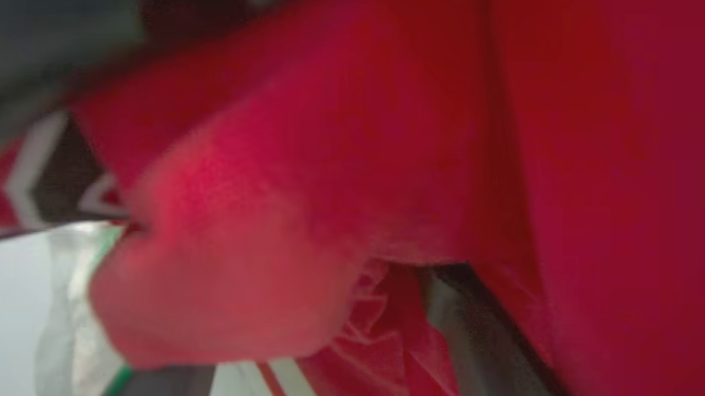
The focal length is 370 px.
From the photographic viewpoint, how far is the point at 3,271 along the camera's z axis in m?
0.436

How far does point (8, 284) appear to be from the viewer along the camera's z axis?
43.9 centimetres

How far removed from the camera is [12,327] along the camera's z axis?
0.452m

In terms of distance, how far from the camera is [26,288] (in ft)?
1.459

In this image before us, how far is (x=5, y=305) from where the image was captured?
443 mm
